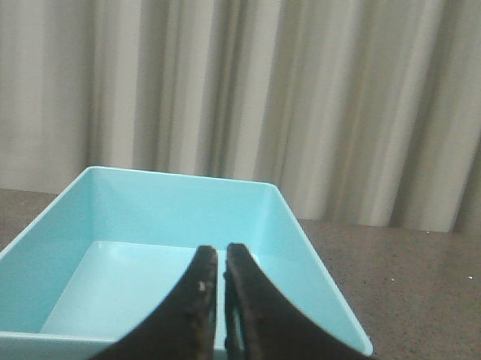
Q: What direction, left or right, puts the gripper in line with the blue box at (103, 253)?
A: left
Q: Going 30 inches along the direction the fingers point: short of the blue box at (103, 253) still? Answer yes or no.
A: no
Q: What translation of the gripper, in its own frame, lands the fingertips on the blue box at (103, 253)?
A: 5.4 inches left / 7.4 inches down / 13.1 inches forward
